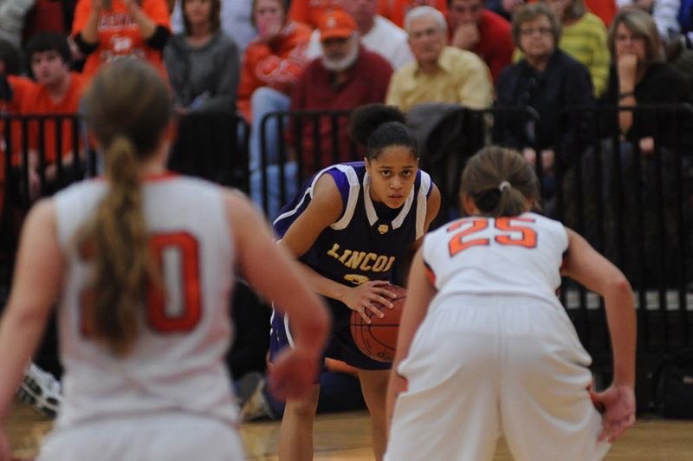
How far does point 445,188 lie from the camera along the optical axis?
17906 millimetres

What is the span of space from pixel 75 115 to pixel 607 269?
34.3ft

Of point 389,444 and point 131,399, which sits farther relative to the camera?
point 389,444

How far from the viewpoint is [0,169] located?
62.4ft

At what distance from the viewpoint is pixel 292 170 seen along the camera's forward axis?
18609 mm

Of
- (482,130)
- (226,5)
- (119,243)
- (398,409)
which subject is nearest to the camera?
(119,243)

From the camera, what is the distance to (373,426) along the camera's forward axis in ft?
40.6

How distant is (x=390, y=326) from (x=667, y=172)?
6.18m

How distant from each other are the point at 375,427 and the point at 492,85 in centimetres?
750

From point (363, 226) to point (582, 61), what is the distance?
7.31m

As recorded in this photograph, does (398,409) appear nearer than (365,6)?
Yes

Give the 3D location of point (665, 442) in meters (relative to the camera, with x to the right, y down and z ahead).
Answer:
(1.76, 1.17, 15.53)

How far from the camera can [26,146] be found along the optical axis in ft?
61.5

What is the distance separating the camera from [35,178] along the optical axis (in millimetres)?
19000

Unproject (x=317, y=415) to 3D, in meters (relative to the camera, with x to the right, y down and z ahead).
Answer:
(-0.18, 1.16, 17.66)

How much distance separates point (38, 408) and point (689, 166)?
4.40 m

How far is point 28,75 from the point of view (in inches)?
866

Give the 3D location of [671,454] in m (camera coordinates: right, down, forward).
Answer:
(1.70, 1.17, 14.72)

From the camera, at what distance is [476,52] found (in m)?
20.1

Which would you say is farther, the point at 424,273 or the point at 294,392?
the point at 424,273

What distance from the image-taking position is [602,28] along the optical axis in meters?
19.1

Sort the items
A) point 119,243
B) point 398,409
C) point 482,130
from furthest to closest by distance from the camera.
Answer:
point 482,130
point 398,409
point 119,243

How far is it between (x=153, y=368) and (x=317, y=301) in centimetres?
70
